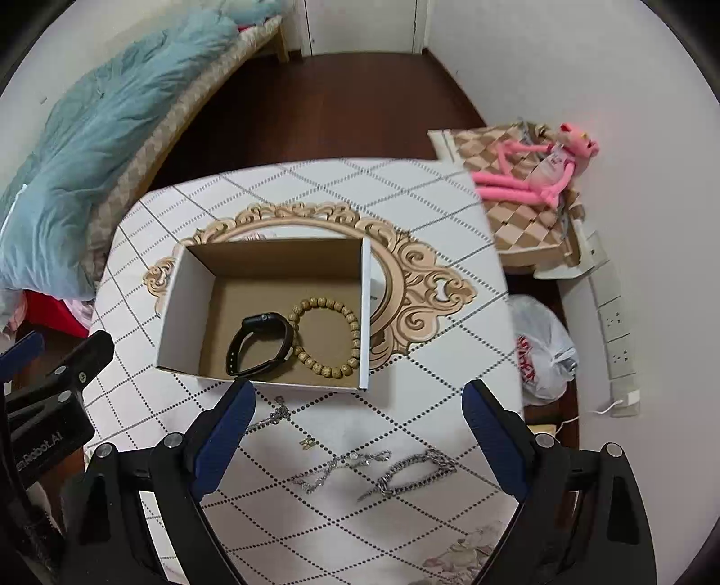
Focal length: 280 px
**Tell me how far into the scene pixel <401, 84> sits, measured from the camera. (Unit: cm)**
119.7 cm.

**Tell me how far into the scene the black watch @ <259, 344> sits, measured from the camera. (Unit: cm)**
25.7 cm.

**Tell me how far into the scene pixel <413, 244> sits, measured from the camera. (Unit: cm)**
29.6 cm.

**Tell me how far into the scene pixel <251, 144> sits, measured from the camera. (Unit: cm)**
100.6 cm.

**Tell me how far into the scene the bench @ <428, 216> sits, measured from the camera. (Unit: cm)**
30.9 cm.

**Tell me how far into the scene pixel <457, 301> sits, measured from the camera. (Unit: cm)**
27.1 cm.

